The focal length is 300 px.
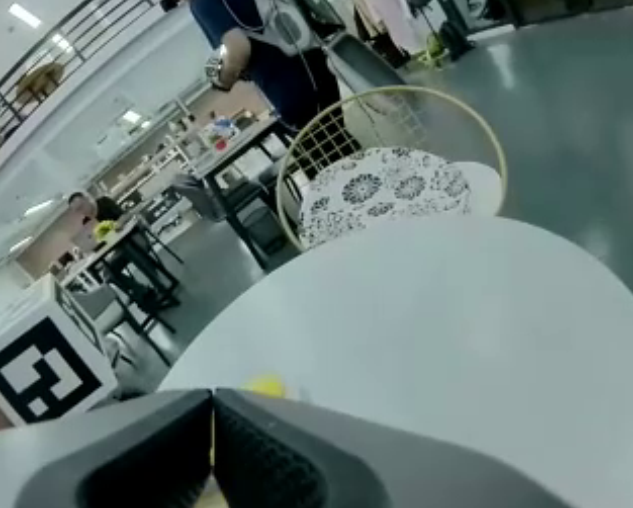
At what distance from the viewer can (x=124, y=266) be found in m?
2.393

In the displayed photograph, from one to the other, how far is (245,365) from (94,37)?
535.6 centimetres

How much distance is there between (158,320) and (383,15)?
4.519 m

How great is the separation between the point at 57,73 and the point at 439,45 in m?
5.363

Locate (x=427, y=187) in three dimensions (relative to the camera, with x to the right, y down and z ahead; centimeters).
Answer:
(27.5, -15.9, 76.0)

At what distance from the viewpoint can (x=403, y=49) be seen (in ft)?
12.736

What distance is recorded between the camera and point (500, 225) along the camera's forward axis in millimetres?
305

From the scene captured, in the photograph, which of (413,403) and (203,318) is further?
(203,318)

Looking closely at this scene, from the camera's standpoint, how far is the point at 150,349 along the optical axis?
198.0 centimetres

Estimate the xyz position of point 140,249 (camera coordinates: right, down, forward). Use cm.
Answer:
(-152.0, -3.2, 235.9)

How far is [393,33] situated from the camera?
145.81 inches

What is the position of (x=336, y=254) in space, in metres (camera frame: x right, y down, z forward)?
(0.029, 0.000, 0.448)

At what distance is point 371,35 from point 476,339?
16.136 ft

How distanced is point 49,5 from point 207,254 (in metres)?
4.734

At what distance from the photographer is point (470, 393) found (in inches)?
8.68

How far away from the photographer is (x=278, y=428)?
76 millimetres

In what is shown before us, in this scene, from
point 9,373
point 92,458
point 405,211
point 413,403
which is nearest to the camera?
point 92,458

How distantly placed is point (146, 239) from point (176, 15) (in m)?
3.338

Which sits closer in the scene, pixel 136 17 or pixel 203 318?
pixel 203 318

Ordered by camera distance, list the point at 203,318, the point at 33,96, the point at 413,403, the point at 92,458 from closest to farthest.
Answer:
the point at 92,458 < the point at 413,403 < the point at 203,318 < the point at 33,96

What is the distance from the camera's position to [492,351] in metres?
0.233

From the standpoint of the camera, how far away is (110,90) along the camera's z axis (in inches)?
130.26

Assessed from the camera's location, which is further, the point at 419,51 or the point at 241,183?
the point at 419,51
